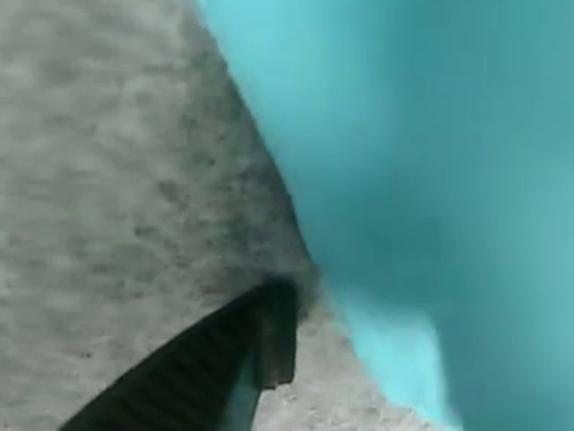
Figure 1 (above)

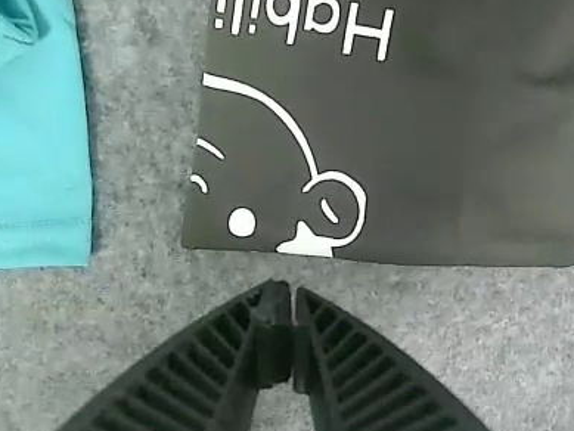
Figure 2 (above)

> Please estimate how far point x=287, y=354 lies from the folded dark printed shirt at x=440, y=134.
5.7 in.
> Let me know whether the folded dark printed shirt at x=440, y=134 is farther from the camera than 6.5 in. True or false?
True.
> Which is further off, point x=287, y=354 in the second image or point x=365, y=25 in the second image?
Point x=365, y=25 in the second image.
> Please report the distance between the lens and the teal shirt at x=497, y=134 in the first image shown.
3.6 in.
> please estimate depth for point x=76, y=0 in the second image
9.9 in.
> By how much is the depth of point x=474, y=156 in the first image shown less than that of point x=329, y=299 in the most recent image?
7.4 in.
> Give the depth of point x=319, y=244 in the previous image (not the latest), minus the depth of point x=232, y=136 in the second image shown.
-5.4 in.
